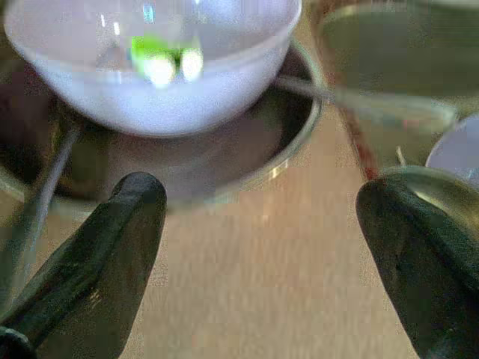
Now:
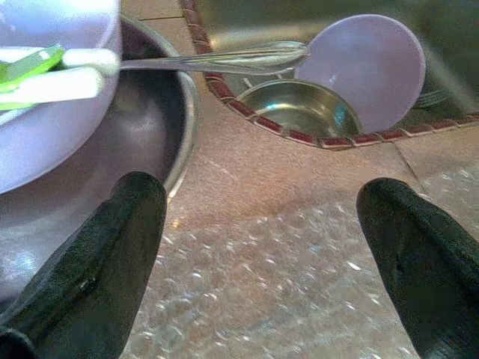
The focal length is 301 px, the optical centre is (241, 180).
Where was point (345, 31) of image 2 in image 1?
out of view
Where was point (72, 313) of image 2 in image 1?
on the gripper
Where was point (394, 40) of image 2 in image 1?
out of view
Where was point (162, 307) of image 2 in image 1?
out of view
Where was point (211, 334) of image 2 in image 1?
out of view
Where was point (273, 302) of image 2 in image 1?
out of view
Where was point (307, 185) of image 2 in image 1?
out of view
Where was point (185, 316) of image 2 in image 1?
out of view
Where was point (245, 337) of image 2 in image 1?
out of view
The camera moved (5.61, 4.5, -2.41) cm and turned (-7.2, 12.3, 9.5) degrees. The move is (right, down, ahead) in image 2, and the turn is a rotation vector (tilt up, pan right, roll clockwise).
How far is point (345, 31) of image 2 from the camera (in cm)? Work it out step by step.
In image 1: out of view, so can't triangulate
Depth by eye ≈ 37.1 cm
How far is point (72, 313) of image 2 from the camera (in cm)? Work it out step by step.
In image 1: it moves with the camera, so can't triangulate
Depth by eye ≈ 5.3 cm
